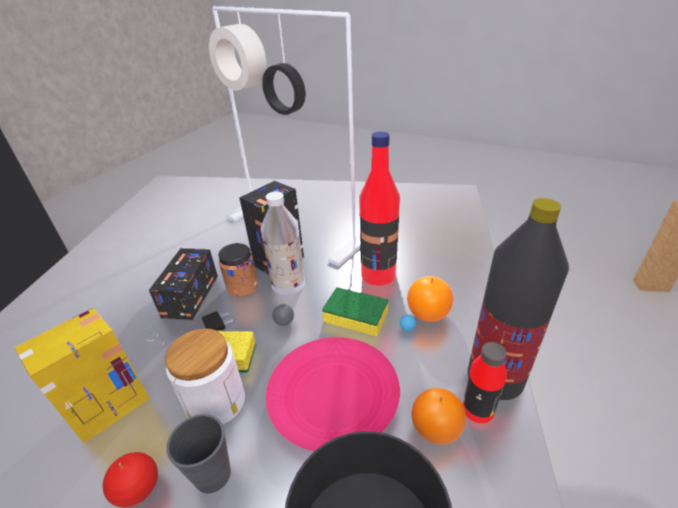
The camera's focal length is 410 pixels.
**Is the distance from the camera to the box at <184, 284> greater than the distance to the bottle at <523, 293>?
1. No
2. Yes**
2. Yes

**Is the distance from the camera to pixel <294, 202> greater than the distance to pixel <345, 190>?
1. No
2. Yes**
1. No

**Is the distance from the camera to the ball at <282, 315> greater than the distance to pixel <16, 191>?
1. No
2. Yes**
1. No

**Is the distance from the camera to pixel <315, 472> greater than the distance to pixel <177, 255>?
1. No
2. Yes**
1. No

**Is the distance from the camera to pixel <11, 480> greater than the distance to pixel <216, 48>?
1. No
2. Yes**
1. No

